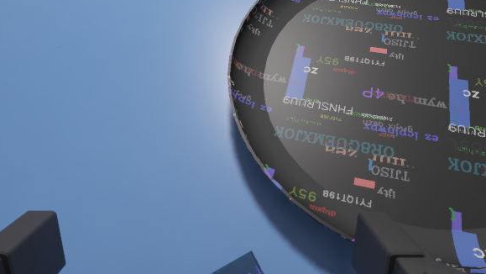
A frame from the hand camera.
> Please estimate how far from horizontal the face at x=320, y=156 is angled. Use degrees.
0°
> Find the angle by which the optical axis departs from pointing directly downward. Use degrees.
29°
